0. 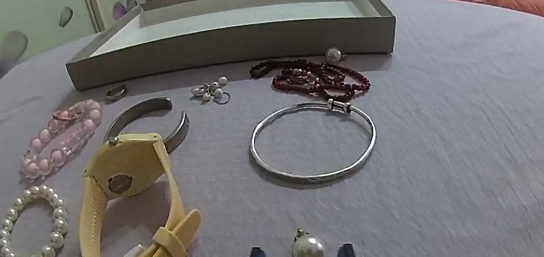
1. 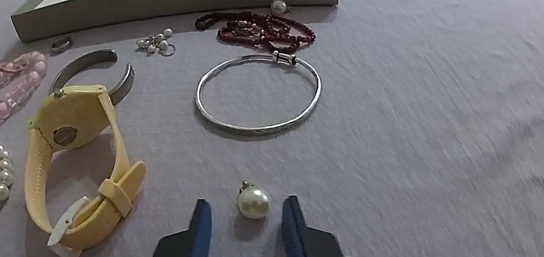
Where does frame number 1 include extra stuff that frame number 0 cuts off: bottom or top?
bottom
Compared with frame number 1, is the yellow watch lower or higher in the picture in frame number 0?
lower
